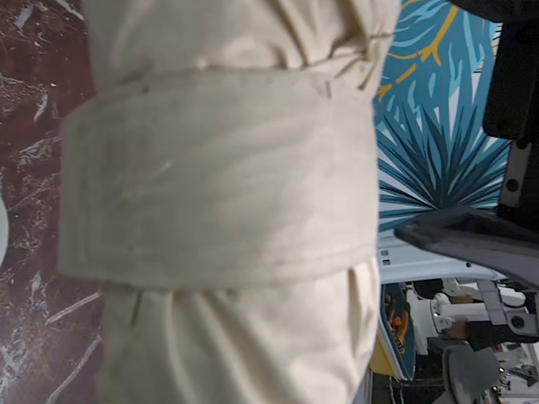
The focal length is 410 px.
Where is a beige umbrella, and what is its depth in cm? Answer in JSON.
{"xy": [220, 201], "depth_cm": 5.9}
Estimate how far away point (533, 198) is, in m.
0.187
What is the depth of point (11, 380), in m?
0.312
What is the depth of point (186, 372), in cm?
5.7
